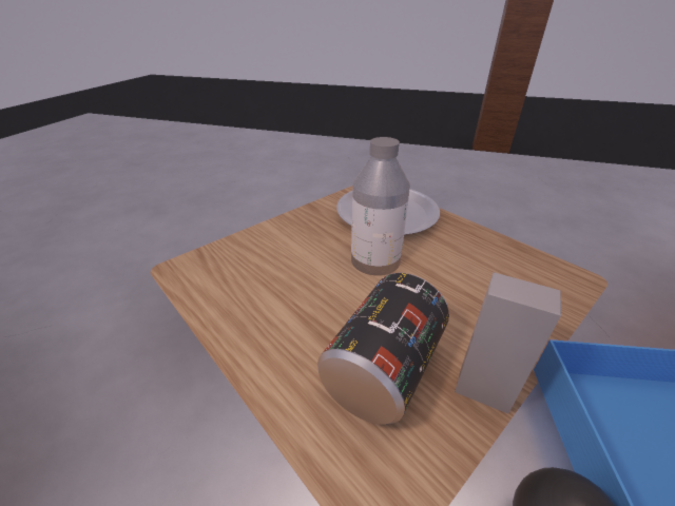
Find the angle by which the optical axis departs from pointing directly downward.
roughly 54°
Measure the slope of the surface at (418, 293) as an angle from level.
roughly 16°
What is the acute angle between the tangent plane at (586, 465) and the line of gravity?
roughly 0°
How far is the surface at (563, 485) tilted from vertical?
roughly 64°
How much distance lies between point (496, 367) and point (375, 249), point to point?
roughly 0.18 metres
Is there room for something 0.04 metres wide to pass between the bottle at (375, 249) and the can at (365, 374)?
yes
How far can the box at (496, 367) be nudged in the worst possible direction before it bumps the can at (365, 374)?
roughly 0.02 metres
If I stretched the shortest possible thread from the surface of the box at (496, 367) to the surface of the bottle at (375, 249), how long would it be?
roughly 0.14 metres
